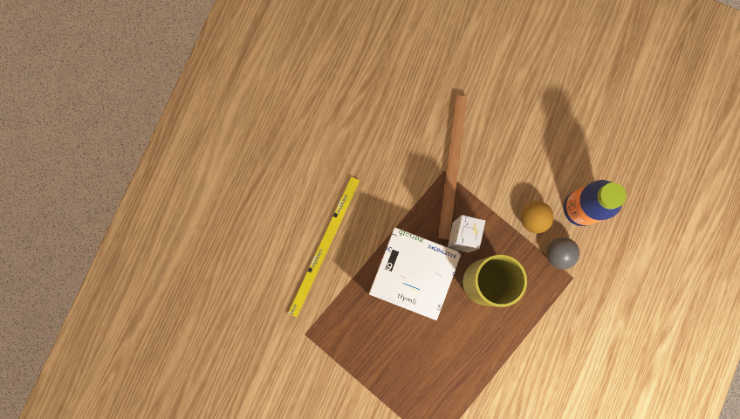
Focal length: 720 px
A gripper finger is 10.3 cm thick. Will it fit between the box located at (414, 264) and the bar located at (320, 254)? No
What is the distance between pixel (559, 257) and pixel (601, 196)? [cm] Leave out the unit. 11.3
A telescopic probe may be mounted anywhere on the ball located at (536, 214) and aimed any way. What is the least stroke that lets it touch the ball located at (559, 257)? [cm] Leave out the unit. 1.5
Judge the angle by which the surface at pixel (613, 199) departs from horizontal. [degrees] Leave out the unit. 0
